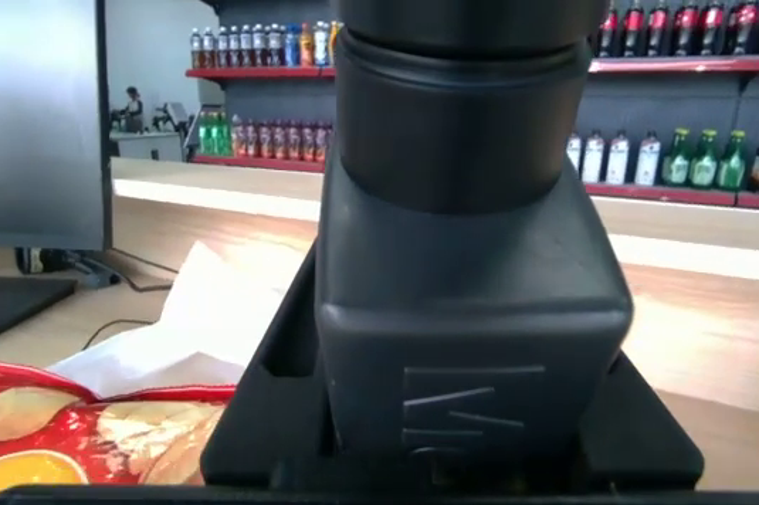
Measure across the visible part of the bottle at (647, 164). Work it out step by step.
Real size ≈ 17.8 cm
Opposite edges: (644, 184), (653, 131)
Size in pixels = √((653 - 644)² + (184 - 131)²) = 54 px
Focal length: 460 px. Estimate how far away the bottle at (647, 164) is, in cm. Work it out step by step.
Distance from the camera = focal length · real size / size in pixels = 460 · 17.8 / 54 = 151.6 cm
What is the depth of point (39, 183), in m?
0.401
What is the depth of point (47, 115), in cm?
39.3
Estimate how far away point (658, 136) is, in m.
1.642
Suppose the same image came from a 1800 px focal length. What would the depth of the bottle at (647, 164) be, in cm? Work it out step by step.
Distance from the camera = focal length · real size / size in pixels = 1800 · 17.8 / 54 = 593.3 cm
